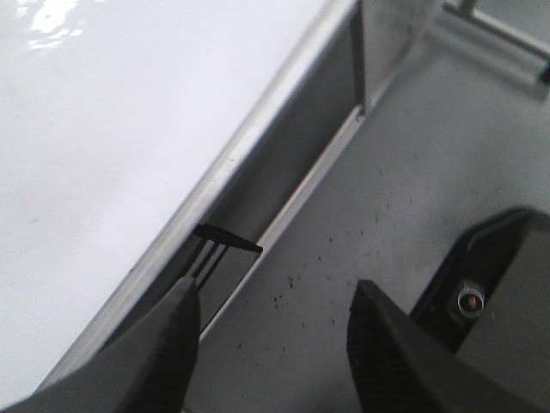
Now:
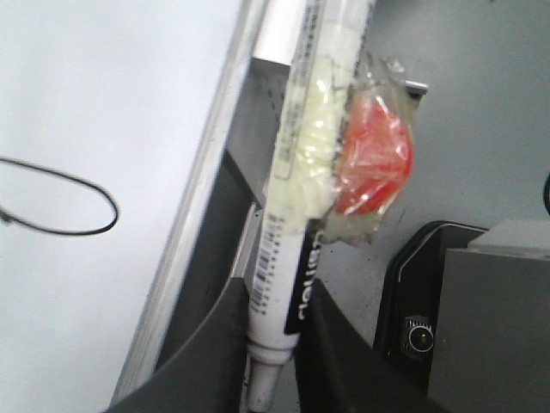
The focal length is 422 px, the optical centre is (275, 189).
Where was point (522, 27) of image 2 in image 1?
out of view
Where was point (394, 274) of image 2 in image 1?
[467, 240]
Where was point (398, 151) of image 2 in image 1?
moved
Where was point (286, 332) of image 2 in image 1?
moved
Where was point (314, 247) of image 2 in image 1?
moved
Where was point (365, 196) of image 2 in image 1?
moved
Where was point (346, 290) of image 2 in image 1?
[412, 241]
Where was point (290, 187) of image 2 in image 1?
out of view
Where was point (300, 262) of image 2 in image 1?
moved
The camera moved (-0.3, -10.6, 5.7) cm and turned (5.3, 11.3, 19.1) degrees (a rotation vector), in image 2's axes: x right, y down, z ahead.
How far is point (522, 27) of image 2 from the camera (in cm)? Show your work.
Same point in image 1: out of view, so can't triangulate
Depth by eye ≈ 121.2 cm
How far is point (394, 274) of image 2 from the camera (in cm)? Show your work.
Same point in image 1: (467, 240)
Lens distortion: small
Without the rotation = (467, 240) rotated by (-5.3, -11.3, -19.1) degrees = (388, 226)
Disparity in y = 226 - 274 = -48 px
Pixels from centre = 226 - 189 = 37 px
Depth = (focal length * move down - pixels from centre * move ahead) / disparity = (422 * (-10.6) - 37 * 5.7) / (-48) = (-4473.2 - 210.9) / (-48) = -4684.1 / (-48) = 97.6 cm
